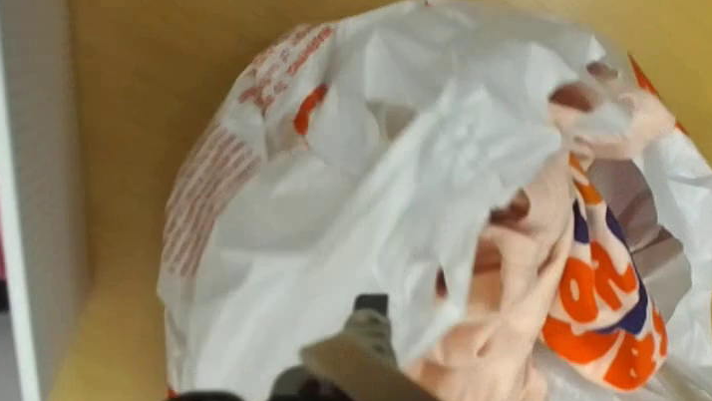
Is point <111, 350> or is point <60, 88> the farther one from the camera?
Point <111, 350>.

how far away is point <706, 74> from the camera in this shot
44.1 centimeters.

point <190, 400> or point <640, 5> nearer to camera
Point <190, 400>.

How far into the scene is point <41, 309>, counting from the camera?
27.8 centimeters.

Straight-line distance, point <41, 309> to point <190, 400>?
19.0 centimeters.

